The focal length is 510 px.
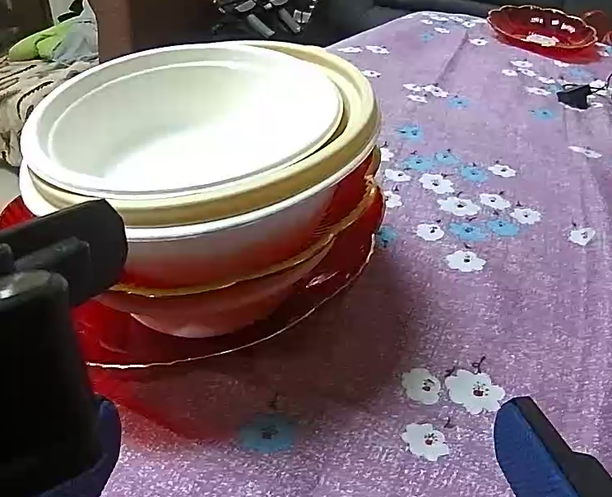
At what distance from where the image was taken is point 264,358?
22.6cm

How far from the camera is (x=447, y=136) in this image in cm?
39.6

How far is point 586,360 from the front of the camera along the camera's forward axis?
0.216m

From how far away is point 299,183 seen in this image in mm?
155

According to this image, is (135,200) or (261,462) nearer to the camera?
(135,200)

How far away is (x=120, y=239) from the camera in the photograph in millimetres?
103

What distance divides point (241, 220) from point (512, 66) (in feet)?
1.745

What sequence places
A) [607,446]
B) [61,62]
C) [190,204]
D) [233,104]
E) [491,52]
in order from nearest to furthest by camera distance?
[190,204], [607,446], [233,104], [491,52], [61,62]

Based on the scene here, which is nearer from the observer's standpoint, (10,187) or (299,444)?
(299,444)

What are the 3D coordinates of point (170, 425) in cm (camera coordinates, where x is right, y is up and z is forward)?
(-5.7, -7.4, 19.7)

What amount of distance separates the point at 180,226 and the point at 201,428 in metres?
0.095

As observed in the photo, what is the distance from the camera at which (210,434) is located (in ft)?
0.636

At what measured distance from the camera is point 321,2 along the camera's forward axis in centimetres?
161.9

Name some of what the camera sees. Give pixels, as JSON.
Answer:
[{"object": "small red glass dish", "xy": [541, 26]}]

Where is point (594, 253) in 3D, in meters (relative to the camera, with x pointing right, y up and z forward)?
(0.177, -0.002, 0.276)

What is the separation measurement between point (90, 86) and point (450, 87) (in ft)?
1.241

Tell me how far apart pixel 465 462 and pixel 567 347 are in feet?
0.287

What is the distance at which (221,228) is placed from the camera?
0.148m
